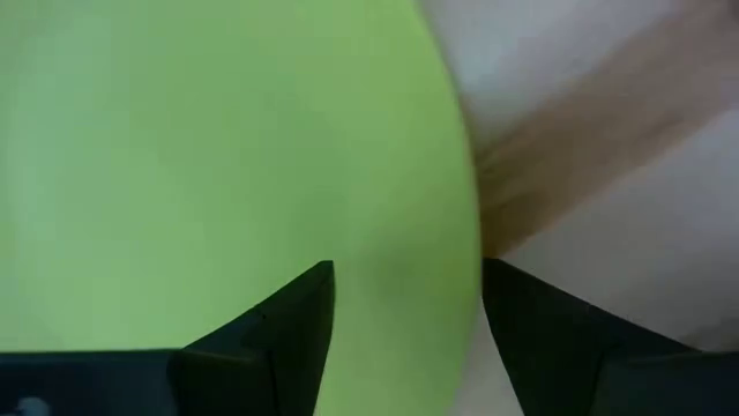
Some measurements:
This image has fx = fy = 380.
> Which has the larger depth value, the spot at pixel (698, 50) or the spot at pixel (313, 128)?
the spot at pixel (313, 128)
> I need the depth offset of the spot at pixel (348, 358) relative to the spot at pixel (473, 23), please.
around 29 mm
> depth of the spot at pixel (504, 80)
around 97 mm
> nearer the camera? the spot at pixel (97, 335) or the spot at pixel (609, 86)
the spot at pixel (609, 86)
